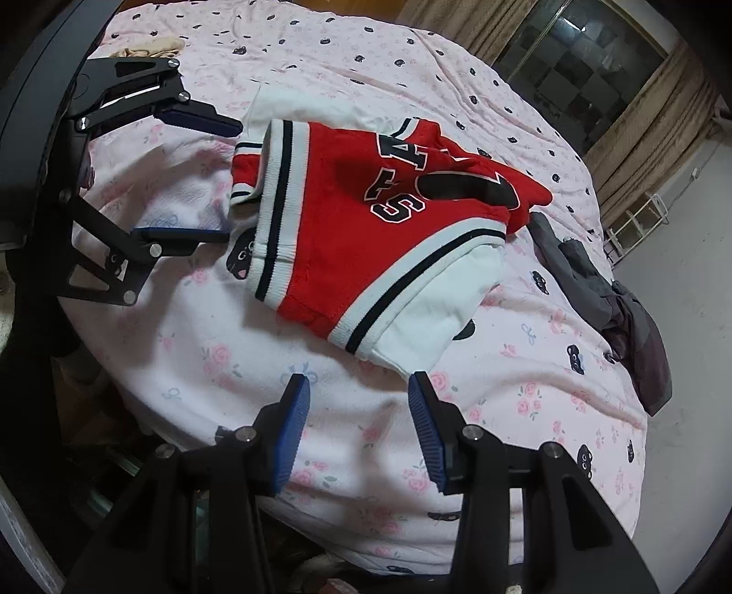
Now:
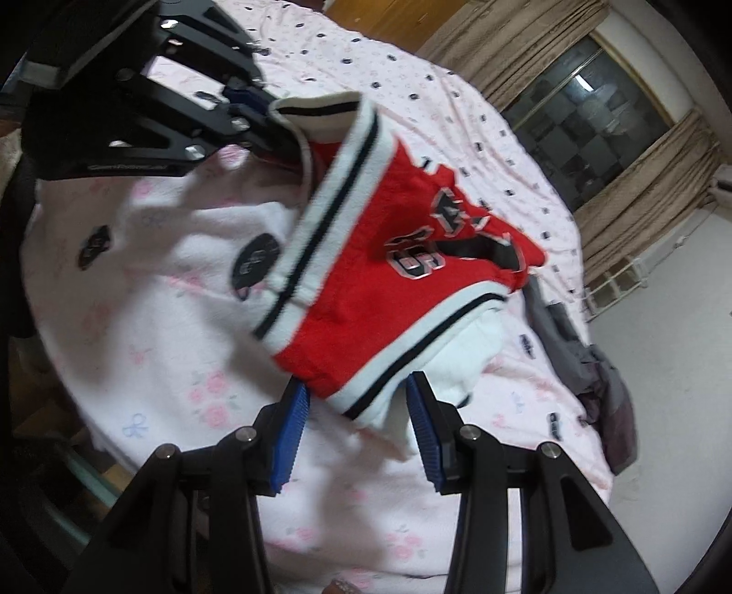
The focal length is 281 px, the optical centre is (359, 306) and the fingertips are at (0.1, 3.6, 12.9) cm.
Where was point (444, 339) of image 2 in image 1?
[433, 272]
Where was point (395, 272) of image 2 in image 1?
[379, 219]
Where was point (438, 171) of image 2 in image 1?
[419, 128]
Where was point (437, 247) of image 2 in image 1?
[419, 193]
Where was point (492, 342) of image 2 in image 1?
[489, 274]
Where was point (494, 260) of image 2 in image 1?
[485, 199]
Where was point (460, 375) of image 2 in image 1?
[454, 305]
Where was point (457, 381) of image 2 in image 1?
[452, 310]
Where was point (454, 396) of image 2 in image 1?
[452, 327]
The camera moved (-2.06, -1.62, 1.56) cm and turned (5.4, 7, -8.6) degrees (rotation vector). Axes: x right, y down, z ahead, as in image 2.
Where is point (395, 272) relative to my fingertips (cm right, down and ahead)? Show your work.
In image 1: (379, 219)
Lens distortion: small
Without the rotation = (379, 219) rotated by (-5.4, -7, 8.6) degrees = (355, 249)
Disparity in x = 355 − 395 = -40 px
Pixels from centre = 355 − 359 = -4 px
Depth = (focal length × move right − pixels from centre × move ahead) / disparity = (281 × (-2.06) − (-4) × 1.56) / (-40) = (-578.86 − (-6.24)) / (-40) = -572.62 / (-40) = 14.3 cm
Right of the camera = (x − centre x) × depth / focal length = (395 − 359) × 14.3 / 281 = 1.8 cm
Down from the camera = (y − centre y) × depth / focal length = (272 − 306) × 14.3 / 281 = -1.7 cm
Offset = (right, down, depth) − fingertips = (1.8, -1.7, 14.3) − (0.1, 3.6, 12.9) = (1.7, -5.3, 1.4) cm
Would closing now pinch that exact spot? no
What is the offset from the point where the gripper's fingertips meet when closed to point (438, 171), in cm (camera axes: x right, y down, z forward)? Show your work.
In image 1: (419, 128)
Lens distortion: too large to triangulate
Estimated depth ≈ 22.7 cm
Right of the camera ≈ 7.2 cm
Down from the camera ≈ -12.4 cm
Offset = (right, down, depth) − fingertips = (7.2, -12.4, 22.7) − (0.1, 3.6, 12.9) = (7.1, -16.0, 9.8) cm
Would closing now pinch that exact spot? no
